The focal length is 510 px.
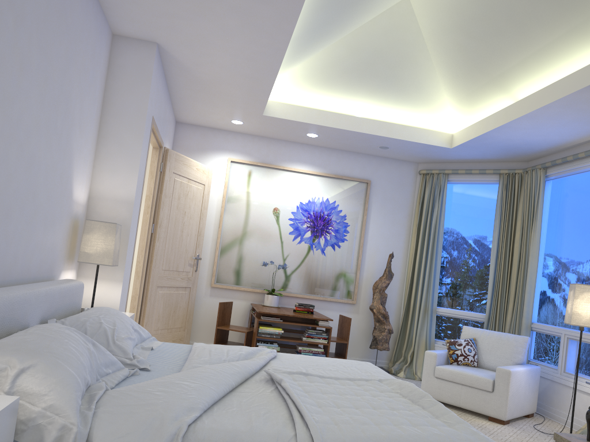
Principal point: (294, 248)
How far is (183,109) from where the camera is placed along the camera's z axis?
16.9ft

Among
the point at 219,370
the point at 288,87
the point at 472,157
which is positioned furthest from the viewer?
the point at 472,157

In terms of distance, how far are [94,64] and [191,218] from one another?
7.42ft

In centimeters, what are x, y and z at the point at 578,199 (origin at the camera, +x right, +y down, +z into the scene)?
(263, -45, 473)

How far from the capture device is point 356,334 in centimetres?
597

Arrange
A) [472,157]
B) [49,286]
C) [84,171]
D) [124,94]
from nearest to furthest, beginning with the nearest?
1. [49,286]
2. [84,171]
3. [124,94]
4. [472,157]

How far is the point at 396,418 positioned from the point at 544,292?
150 inches

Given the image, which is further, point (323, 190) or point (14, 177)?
point (323, 190)

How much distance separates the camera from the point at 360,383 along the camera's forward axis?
2.35 metres

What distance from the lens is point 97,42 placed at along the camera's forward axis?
318cm

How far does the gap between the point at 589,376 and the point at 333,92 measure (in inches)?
135

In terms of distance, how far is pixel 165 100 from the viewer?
447 centimetres

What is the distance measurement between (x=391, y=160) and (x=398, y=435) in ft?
15.6

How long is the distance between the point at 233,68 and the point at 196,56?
294 mm

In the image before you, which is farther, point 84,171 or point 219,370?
point 84,171

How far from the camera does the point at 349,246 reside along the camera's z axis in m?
5.96

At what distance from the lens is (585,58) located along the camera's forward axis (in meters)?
3.56

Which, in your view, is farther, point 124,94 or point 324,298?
point 324,298

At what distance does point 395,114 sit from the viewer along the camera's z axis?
5.27m

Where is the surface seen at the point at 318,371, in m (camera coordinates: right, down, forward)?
(0.12, 0.64, 2.64)

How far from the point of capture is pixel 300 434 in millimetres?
1637

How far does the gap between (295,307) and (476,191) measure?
2465 millimetres

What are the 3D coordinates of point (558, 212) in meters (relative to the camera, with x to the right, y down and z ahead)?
(2.57, -0.35, 4.98)
